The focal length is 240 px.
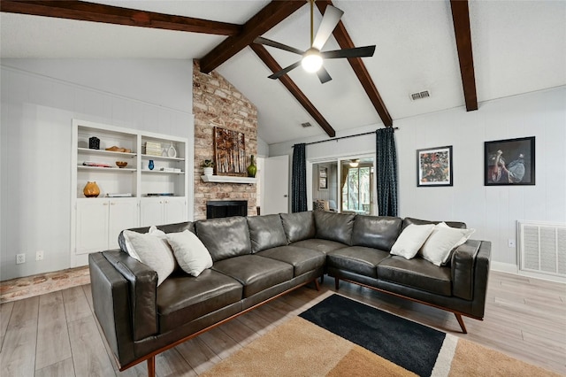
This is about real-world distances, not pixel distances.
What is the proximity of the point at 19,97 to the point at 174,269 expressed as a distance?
2968 mm

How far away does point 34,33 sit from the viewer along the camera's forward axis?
2514mm

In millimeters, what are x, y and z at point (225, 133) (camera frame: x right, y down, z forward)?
(-1227, -1189, 5215)

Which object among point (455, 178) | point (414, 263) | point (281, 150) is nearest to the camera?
point (414, 263)

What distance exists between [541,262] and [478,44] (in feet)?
9.98

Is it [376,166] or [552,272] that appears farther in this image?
[376,166]

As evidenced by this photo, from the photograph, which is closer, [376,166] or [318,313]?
[318,313]

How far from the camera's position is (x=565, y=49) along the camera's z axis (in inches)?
113

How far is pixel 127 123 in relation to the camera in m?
3.81

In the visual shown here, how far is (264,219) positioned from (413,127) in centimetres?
337

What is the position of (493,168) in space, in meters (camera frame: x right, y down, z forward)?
(3.25, -0.31, 3.73)

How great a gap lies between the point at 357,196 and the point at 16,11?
5488 mm

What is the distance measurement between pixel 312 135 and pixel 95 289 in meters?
5.29

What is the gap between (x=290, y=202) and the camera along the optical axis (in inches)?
257

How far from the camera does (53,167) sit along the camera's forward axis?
3.11m

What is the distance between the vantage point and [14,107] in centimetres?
287

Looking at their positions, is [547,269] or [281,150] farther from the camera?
[281,150]

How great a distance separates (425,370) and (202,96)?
5141 millimetres

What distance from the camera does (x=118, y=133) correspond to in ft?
12.2

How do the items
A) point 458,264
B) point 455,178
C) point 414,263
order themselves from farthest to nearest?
point 455,178
point 414,263
point 458,264

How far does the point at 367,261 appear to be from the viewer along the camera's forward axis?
8.60 feet

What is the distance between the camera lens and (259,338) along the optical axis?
1.96 metres

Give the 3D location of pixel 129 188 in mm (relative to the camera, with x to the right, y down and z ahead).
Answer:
(-2496, -7, 3945)
